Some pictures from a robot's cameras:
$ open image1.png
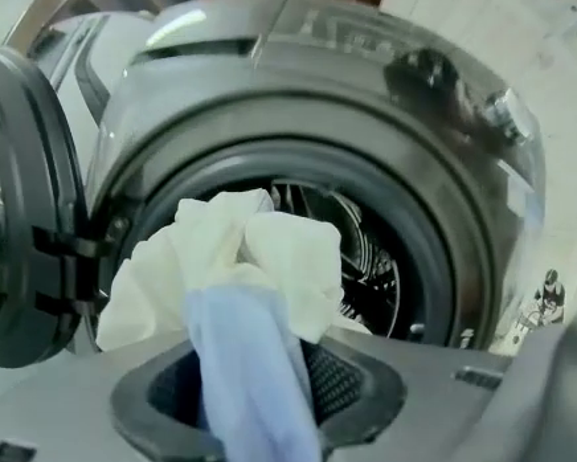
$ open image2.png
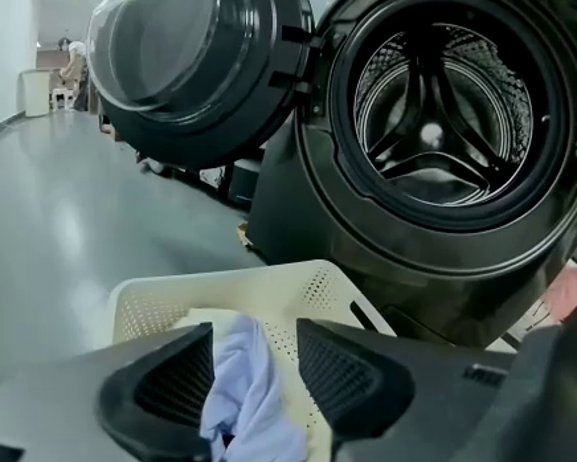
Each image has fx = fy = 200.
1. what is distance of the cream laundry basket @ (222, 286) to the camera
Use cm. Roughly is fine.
Looks like 30 cm.
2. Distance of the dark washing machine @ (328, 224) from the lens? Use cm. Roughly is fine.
About 39 cm from the camera.
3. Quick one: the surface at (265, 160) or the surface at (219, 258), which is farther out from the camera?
That's the surface at (219, 258).
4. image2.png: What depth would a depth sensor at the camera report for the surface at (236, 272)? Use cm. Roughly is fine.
Approximately 30 cm.
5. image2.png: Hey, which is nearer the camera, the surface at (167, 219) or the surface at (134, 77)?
It looks like the surface at (134, 77) is nearer.
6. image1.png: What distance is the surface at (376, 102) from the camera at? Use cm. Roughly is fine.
The surface at (376, 102) sits about 15 cm away.
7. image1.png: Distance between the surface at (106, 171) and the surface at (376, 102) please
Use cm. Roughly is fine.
Straight line: 29 cm.
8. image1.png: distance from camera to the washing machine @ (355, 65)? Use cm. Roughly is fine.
The washing machine @ (355, 65) sits about 14 cm away.
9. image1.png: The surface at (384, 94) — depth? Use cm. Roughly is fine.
About 15 cm.
